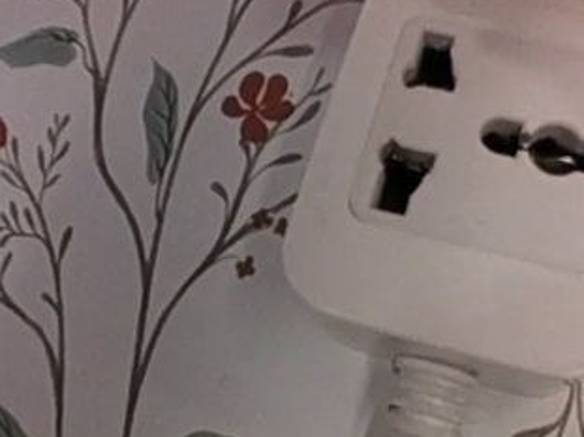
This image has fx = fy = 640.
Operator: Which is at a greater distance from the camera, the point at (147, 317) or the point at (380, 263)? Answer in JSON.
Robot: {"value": "point at (147, 317)"}
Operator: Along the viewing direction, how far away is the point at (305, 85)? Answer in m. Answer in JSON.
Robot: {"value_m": 0.129}
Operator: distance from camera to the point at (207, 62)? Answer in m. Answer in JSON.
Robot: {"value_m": 0.136}
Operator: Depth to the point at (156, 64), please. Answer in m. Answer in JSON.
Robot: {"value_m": 0.139}
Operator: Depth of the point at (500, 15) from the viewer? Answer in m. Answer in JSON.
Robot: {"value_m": 0.091}
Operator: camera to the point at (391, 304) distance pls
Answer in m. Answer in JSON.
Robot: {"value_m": 0.081}
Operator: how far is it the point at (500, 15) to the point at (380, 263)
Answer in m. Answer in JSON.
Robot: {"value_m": 0.043}
